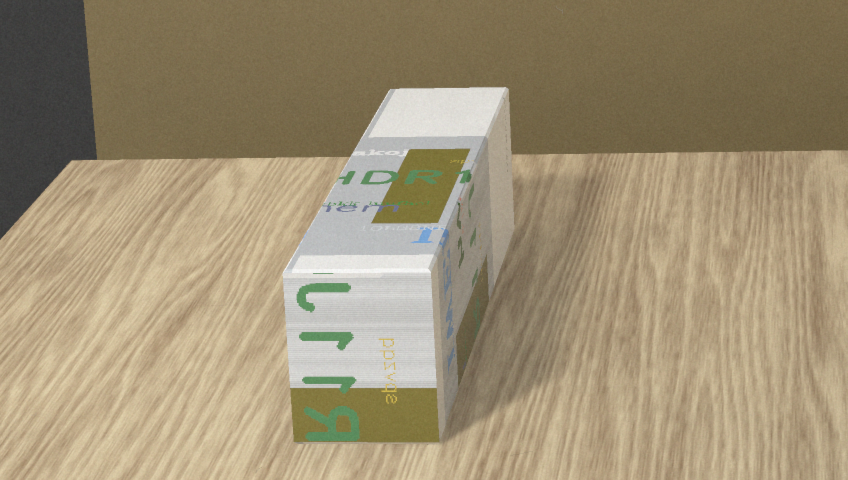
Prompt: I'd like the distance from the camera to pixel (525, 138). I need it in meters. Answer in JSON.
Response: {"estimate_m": 1.063}

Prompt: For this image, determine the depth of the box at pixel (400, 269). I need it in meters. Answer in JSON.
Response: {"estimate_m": 0.709}

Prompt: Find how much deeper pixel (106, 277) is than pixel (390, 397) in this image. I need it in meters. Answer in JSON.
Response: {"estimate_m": 0.151}

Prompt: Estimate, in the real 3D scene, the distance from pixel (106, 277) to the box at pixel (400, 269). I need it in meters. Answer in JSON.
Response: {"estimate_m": 0.185}

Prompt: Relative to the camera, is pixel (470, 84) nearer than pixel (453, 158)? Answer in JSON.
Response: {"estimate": false}

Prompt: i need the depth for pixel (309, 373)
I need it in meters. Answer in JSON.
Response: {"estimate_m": 0.720}

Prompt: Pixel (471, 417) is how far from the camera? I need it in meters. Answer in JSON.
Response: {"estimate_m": 0.739}

